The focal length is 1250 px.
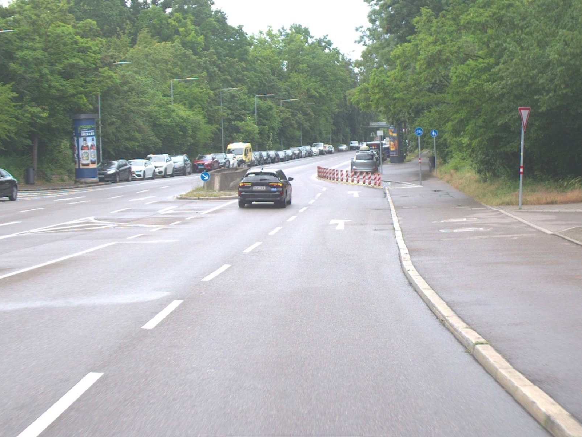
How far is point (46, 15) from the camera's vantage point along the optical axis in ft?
240

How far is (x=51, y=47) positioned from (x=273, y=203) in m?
35.1

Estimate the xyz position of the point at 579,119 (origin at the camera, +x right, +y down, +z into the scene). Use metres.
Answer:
(10.12, -3.44, 43.73)

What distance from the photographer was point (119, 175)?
79.4 m

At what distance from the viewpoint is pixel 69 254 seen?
78.5 feet

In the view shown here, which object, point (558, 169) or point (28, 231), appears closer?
point (28, 231)

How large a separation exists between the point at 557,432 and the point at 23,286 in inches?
445

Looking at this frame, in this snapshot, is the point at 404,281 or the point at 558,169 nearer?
the point at 404,281

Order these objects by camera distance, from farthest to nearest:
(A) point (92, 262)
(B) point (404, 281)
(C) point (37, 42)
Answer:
(C) point (37, 42) > (A) point (92, 262) > (B) point (404, 281)

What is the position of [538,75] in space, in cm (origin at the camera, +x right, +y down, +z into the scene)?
(846, -485, 4255)

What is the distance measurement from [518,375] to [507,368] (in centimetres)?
38

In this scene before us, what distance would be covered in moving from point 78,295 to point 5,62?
2415 inches

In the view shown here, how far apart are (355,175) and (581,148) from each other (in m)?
25.8

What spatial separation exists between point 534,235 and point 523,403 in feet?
62.6

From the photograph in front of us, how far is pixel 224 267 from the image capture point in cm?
2167

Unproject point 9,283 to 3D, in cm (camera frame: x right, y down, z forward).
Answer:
(-411, 94, 1816)

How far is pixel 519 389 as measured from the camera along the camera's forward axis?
938 cm

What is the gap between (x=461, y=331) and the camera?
43.5ft

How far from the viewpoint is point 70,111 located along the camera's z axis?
75038 millimetres

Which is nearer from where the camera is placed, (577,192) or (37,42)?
(577,192)

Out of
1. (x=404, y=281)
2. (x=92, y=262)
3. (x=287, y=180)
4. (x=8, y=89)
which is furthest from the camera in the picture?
(x=8, y=89)

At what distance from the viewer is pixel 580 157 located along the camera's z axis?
50.1 m

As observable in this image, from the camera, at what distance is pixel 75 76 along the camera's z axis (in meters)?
75.4
